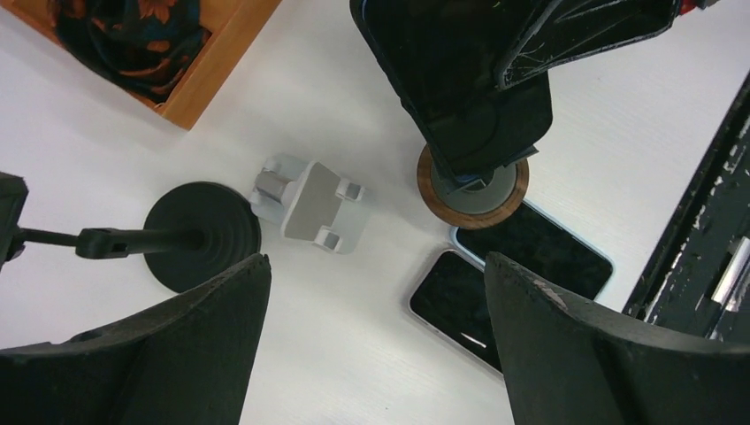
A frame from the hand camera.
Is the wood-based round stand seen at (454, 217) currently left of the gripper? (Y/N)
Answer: N
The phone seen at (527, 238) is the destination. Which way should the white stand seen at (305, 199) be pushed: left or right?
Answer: right
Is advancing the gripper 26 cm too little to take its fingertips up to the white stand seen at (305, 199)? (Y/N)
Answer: N
